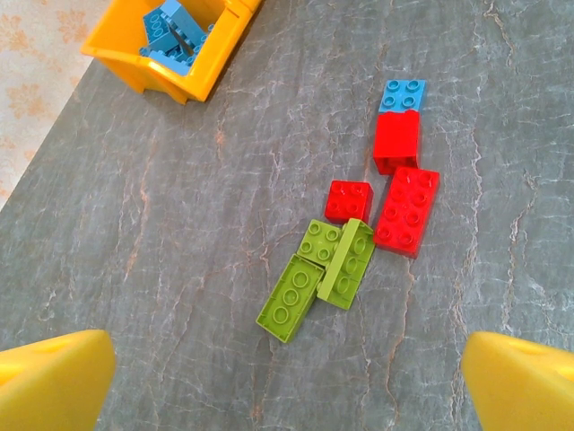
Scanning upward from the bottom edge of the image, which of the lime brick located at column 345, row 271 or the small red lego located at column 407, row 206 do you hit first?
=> the lime brick
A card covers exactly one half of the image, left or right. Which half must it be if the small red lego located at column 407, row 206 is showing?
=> left
